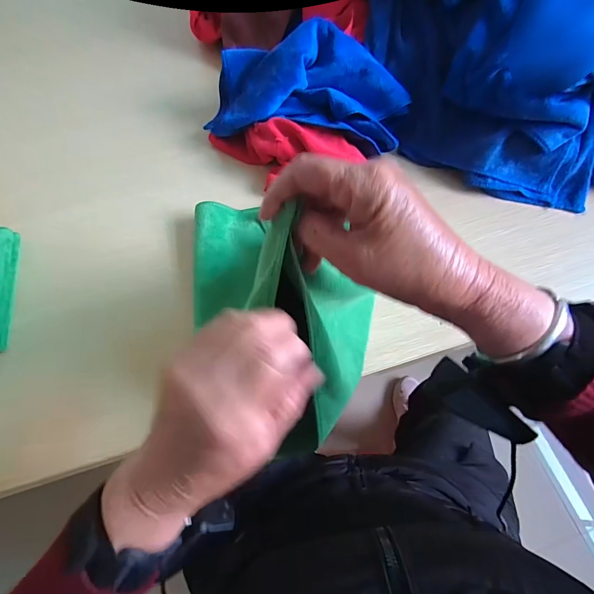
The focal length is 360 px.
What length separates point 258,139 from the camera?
50.1 cm

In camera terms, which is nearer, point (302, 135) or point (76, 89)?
point (302, 135)

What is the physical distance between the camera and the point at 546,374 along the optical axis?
0.621ft

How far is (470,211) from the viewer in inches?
19.23

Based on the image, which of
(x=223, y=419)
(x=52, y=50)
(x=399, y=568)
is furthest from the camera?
(x=52, y=50)

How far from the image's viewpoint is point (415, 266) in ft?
0.590

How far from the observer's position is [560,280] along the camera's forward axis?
42.8 cm

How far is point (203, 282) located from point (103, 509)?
0.268 m

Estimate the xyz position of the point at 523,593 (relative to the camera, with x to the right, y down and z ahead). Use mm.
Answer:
(110, 144, 173)

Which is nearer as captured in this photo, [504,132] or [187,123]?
[504,132]

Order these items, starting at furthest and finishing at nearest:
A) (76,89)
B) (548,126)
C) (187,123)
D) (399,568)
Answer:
1. (76,89)
2. (187,123)
3. (548,126)
4. (399,568)

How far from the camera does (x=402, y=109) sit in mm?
505

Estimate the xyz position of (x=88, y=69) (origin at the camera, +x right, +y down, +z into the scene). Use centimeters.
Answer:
(-47.7, -51.9, 81.2)

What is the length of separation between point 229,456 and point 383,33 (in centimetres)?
61.8

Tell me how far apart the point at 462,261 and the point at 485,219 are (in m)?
0.351

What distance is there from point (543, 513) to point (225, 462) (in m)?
0.526

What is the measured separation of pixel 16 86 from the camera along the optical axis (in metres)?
0.751

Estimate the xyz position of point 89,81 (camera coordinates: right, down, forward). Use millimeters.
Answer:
(-461, -480, 792)

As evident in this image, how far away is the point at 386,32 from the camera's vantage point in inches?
21.07

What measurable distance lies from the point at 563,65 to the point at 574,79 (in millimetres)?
23

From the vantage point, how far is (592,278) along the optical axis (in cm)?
43.0

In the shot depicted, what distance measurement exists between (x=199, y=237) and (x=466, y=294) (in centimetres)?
34.6

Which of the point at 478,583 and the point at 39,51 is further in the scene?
the point at 39,51
